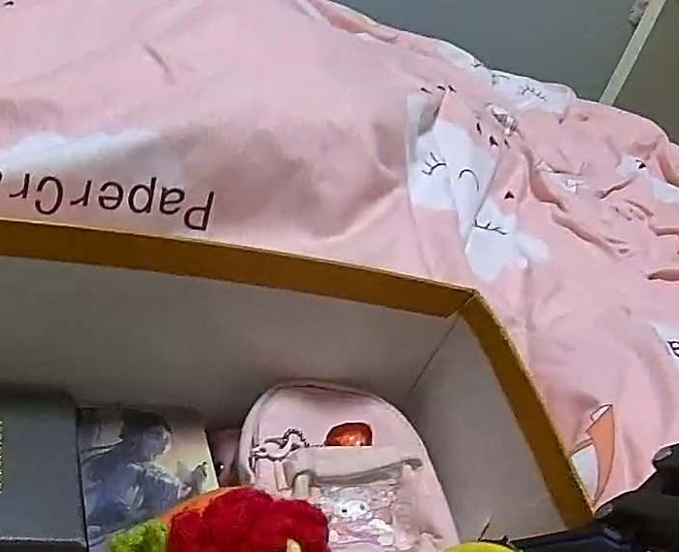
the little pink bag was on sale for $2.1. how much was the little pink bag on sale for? it was on sale for $2.1.
Estimate how far from the lens the spot at pixel (442,533) is. Answer in a sentence. The camera is separated from the spot at pixel (442,533) by 26.7 centimeters.
Checking: how far is the bed at (37,78) from my camera right now? Answer in a sentence. The distance between the camera and the bed at (37,78) comes out to 43.1 centimeters.
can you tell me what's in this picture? an open box with a yellow-brown rim holds a small pink bag, a fuzzy red thing and a few other items, next to pink fabric printed with sleepy white cloud faces.
Say the depth of the spot at pixel (81,204). Answer in a sentence. In this image, the depth of the spot at pixel (81,204) is roughly 39.5 centimeters.
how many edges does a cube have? a cube has 12 edges.
I need to know which of the box at (134,253) and the spot at pixel (453,500) is farther from the camera. Answer in a sentence. Ranking the box at (134,253) and the spot at pixel (453,500) by depth, the farther comes out as the spot at pixel (453,500).
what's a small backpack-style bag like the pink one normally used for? carrying small belongings
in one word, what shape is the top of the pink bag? rounded
